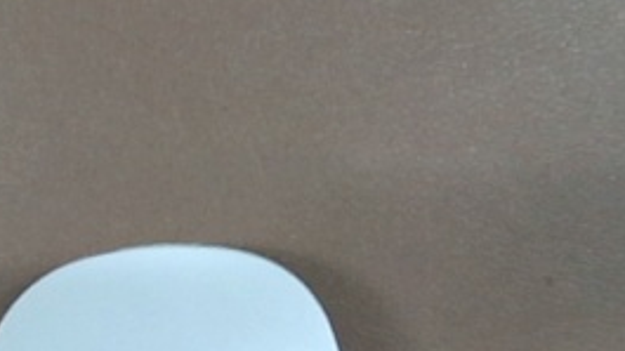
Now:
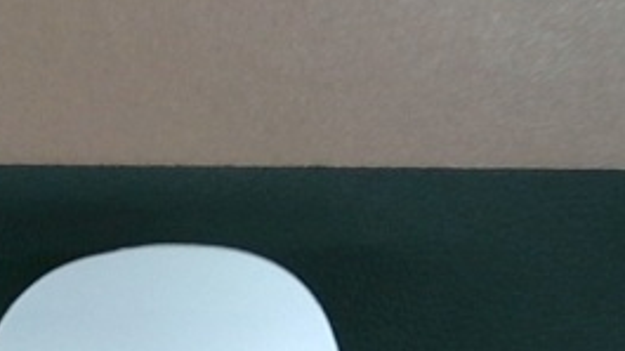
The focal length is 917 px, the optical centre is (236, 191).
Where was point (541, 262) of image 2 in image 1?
out of view
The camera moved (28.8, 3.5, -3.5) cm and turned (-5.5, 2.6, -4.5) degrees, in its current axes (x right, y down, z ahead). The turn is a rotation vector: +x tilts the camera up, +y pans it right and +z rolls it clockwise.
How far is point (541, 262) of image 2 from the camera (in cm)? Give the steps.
Match in image 1: out of view, so can't triangulate
Depth by eye ≈ 19.5 cm
